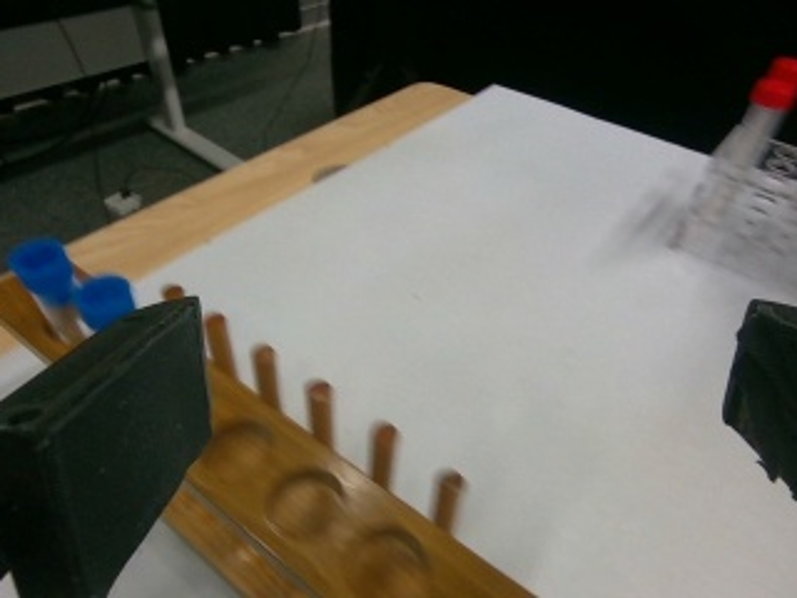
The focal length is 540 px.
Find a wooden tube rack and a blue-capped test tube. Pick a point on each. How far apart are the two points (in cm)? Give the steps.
Wooden tube rack: pixel (297, 522), depth ≈ 15.5 cm
Blue-capped test tube: pixel (41, 262), depth ≈ 17.6 cm
Gap in the image plane ≈ 11.7 cm
Depth gap = 17.6 − 15.5 = 2.1 cm
Distance = √(gap in the image plane² + depth gap²) = √(11.7² + 2.1²) = 11.9 cm
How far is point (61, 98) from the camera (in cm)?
183.4
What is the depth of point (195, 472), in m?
0.164
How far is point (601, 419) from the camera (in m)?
0.291
